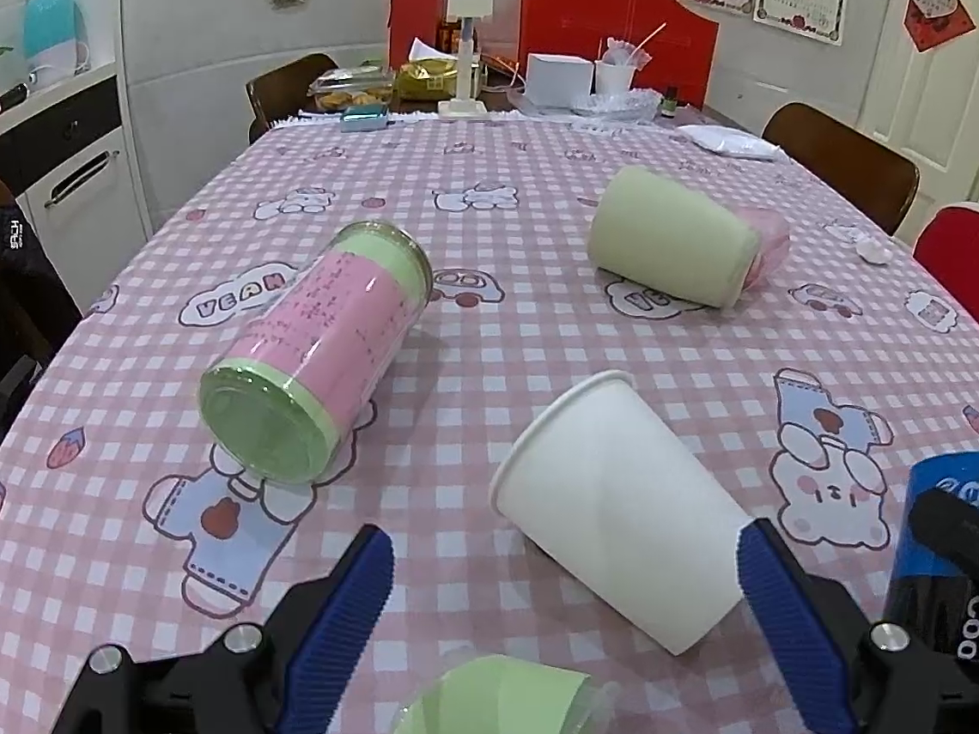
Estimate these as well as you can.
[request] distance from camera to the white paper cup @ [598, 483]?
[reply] about 163 millimeters
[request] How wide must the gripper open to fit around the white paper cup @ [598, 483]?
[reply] about 57 millimeters
